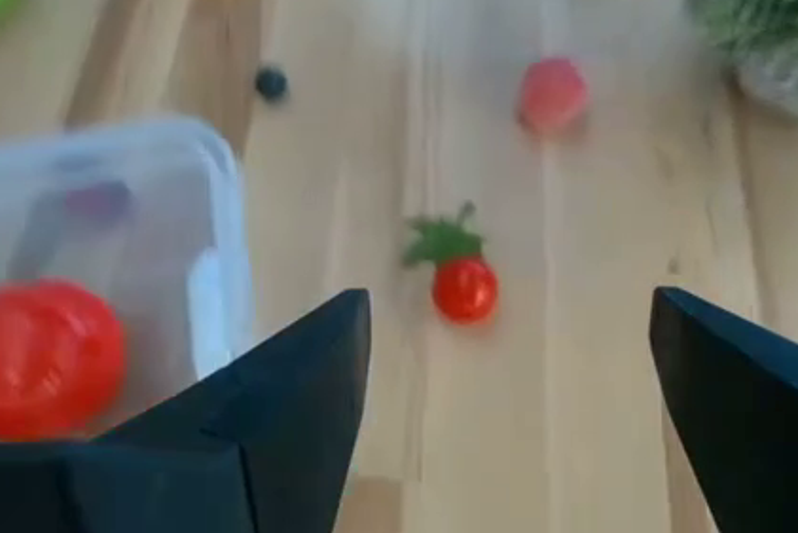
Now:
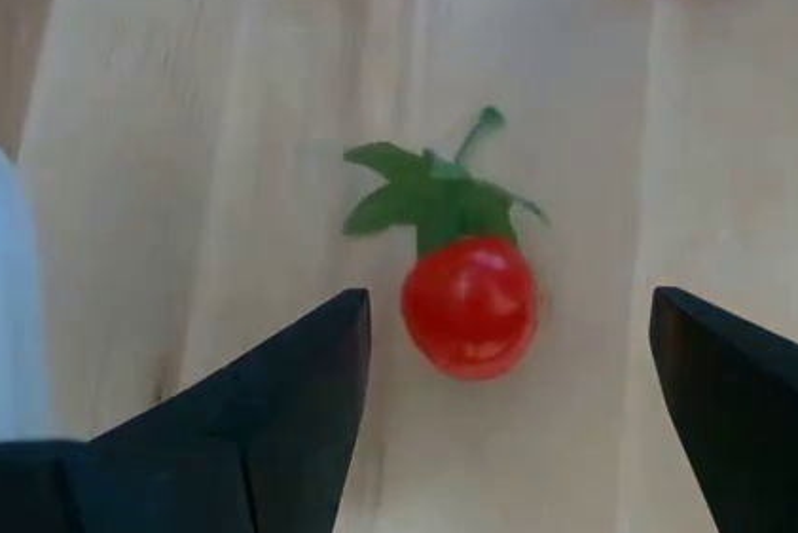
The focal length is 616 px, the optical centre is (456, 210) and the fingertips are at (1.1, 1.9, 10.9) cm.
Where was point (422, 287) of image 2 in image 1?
[442, 282]
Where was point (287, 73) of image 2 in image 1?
[365, 197]
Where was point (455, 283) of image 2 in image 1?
[459, 276]
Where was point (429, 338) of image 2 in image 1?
[446, 307]
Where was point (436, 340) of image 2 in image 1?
[450, 308]
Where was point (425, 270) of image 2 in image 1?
[443, 274]
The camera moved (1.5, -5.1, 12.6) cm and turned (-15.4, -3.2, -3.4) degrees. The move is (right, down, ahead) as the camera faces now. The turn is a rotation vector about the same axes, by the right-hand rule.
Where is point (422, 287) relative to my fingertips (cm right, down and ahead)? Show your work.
Match in image 1: (442, 282)
Lens distortion: small
Without the rotation = (442, 282) rotated by (15.4, 3.2, 3.4) degrees = (477, 115)
Parallax in y = 115 - 287 = -172 px
Pixels from centre = 115 - 210 = -95 px
Depth = (focal length * move down - pixels from centre * move ahead) / parallax = (616 * (-5.1) - (-95) * 12.6) / (-172) = (-3141.6 - (-1197)) / (-172) = -1944.6 / (-172) = 11.3 cm
Right of the camera = (x - centre x) * depth / focal length = (422 - 456) * 11.3 / 616 = -0.6 cm
Down from the camera = (y - centre y) * depth / focal length = (287 - 210) * 11.3 / 616 = 1.4 cm
Offset = (right, down, depth) - fingertips = (-0.6, 1.4, 11.3) - (1.1, 1.9, 10.9) = (-1.7, -0.5, 0.4) cm
Is that point where the fingertips would close? maybe
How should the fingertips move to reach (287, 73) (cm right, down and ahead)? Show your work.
Match in image 1: (365, 197)
Lens distortion: small
Without the rotation = (365, 197) rotated by (15.4, 3.2, 3.4) degrees = (403, 22)
Parallax in x = 403 - 287 = 116 px
Pixels from centre = 403 - 456 = -53 px
Depth = (focal length * move right - pixels from centre * move ahead) / parallax = (616 * 1.5 - (-53) * 12.6) / 116 = (924 - (-667.8)) / 116 = 1591.8 / 116 = 13.7 cm
Right of the camera = (x - centre x) * depth / focal length = (287 - 456) * 13.7 / 616 = -3.8 cm
Down from the camera = (y - centre y) * depth / focal length = (73 - 210) * 13.7 / 616 = -3.0 cm
Offset = (right, down, depth) - fingertips = (-3.8, -3.0, 13.7) - (1.1, 1.9, 10.9) = (-4.9, -4.9, 2.8) cm
Is that point where the fingertips would close? no
